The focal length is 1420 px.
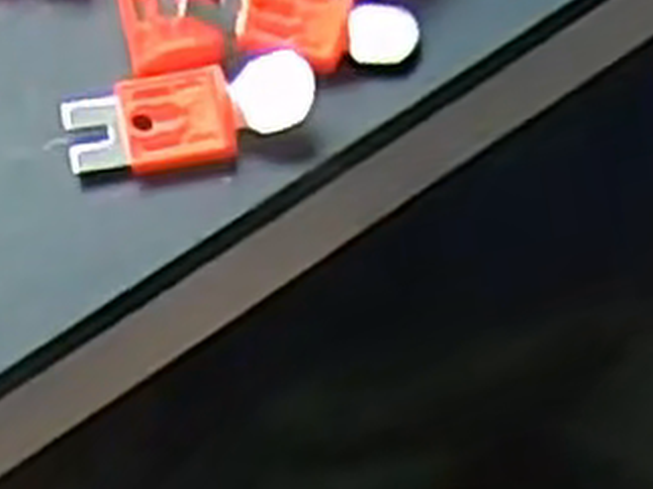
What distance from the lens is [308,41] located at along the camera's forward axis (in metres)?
0.377

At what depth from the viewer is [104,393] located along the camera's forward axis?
0.375m

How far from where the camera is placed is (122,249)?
352 millimetres

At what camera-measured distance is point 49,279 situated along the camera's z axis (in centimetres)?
34.7

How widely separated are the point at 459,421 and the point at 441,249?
85 millimetres

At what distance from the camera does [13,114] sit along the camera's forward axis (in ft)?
1.231

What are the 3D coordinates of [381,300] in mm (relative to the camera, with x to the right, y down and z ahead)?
(27, 28, 711)

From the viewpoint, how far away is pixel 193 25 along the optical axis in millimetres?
376

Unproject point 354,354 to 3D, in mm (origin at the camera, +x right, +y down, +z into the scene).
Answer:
(14, 55, 709)

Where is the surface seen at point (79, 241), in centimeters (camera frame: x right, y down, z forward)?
(-6.2, -0.1, 35.3)

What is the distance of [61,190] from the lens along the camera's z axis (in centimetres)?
36.2

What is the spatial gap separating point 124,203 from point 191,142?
0.90 inches

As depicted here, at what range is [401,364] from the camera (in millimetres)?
709

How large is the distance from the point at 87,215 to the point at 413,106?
90mm

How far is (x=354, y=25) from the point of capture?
391mm
